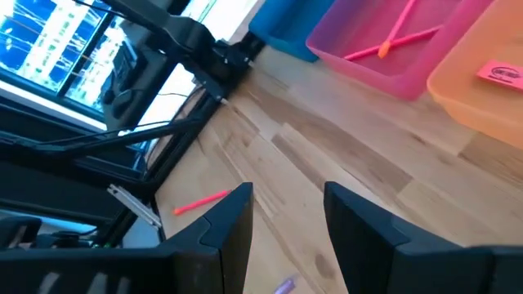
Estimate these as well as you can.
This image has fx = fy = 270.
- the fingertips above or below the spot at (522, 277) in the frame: above
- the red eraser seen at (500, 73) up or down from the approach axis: up
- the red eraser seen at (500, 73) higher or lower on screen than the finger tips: higher
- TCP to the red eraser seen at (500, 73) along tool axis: 19.6 cm
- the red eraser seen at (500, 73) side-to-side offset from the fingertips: right: 23.9 cm
